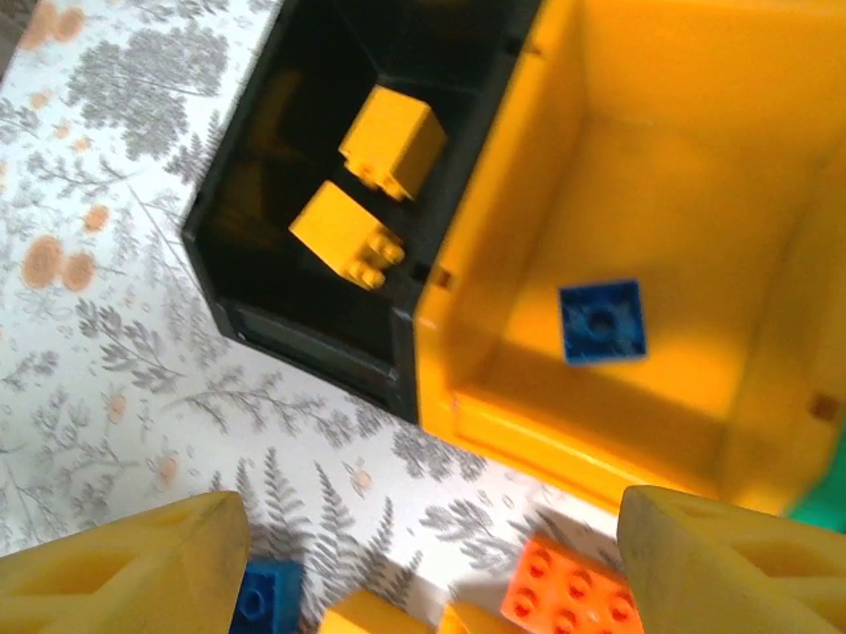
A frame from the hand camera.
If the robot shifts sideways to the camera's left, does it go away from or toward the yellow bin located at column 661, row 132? away from
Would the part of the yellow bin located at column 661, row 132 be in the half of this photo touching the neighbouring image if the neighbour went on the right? yes
